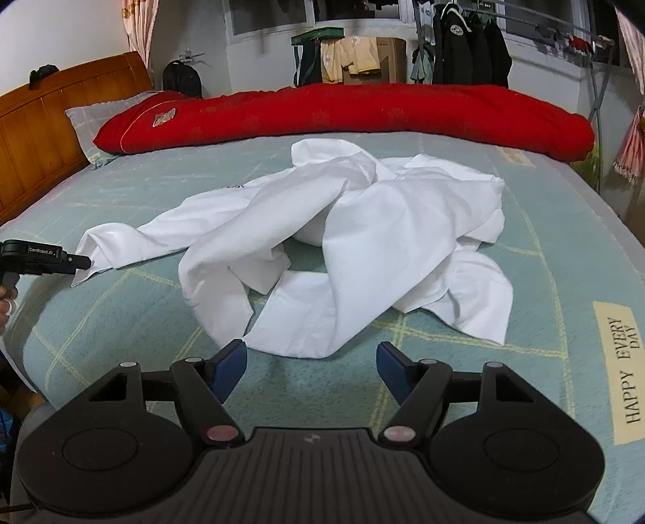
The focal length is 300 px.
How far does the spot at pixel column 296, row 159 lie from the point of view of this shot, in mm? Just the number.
485
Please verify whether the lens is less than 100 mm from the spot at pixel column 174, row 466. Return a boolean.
True
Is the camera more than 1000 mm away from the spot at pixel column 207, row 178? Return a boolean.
False
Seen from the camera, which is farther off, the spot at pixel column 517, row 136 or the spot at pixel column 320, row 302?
spot at pixel column 517, row 136
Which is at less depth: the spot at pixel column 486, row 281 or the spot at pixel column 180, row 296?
spot at pixel column 486, row 281
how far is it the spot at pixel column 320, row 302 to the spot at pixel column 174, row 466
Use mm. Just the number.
214
